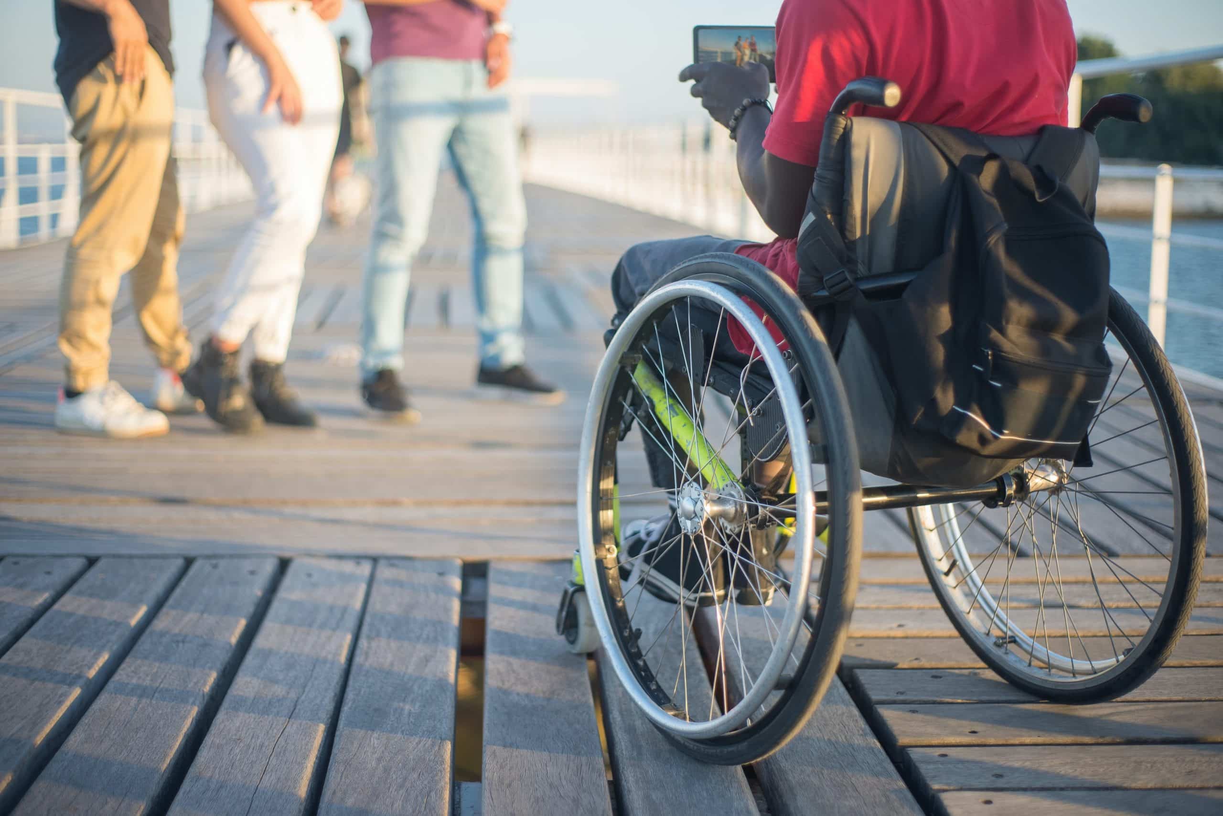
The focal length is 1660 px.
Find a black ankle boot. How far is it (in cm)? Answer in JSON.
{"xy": [221, 389], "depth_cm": 391.9}
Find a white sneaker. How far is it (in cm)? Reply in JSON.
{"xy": [108, 415], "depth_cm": 388.5}
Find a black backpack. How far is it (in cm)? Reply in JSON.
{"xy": [990, 306], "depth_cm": 214.0}
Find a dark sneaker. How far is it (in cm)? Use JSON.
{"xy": [673, 563], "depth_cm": 262.2}
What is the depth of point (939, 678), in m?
2.632
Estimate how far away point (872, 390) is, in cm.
221.7
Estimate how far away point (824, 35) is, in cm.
221.7
